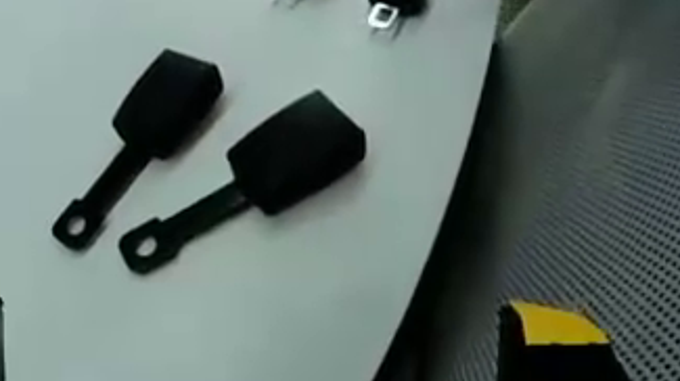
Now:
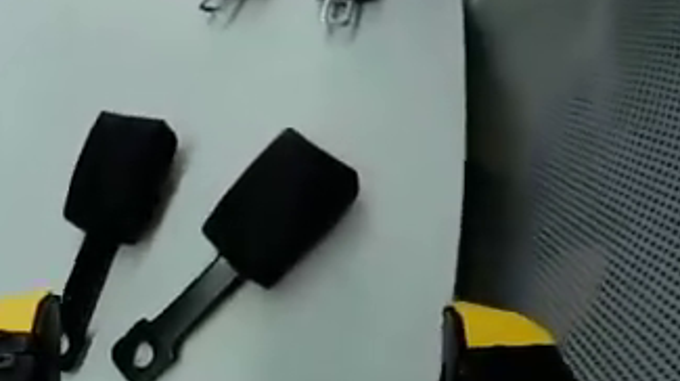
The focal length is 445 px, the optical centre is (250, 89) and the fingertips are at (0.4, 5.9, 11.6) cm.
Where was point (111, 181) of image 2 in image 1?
[158, 105]
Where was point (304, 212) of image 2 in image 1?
[315, 159]
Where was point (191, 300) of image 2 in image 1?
[201, 211]
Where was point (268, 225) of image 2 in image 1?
[283, 158]
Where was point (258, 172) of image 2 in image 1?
[283, 119]
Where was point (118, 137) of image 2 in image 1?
[173, 71]
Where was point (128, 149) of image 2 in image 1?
[180, 83]
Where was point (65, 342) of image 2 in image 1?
[81, 226]
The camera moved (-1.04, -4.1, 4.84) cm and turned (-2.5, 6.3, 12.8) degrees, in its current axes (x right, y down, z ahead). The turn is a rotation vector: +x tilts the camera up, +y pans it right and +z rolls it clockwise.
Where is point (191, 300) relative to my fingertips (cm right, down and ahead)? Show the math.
Same point in image 1: (201, 211)
Lens distortion: too large to triangulate
Estimated depth ≈ 21.3 cm
Right of the camera ≈ -3.1 cm
Down from the camera ≈ 11.0 cm
From the fingertips = (right, down, depth) - fingertips = (-3.1, 11.0, 21.3) - (0.4, 5.9, 11.6) = (-3.5, 5.1, 9.7) cm
Would the fingertips close on that exact spot? no
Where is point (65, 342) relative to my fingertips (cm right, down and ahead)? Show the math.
Same point in image 1: (81, 226)
Lens distortion: too large to triangulate
Estimated depth ≈ 20.7 cm
Right of the camera ≈ -10.5 cm
Down from the camera ≈ 14.3 cm
From the fingertips = (right, down, depth) - fingertips = (-10.5, 14.3, 20.7) - (0.4, 5.9, 11.6) = (-10.9, 8.4, 9.1) cm
Would the fingertips close on that exact spot? no
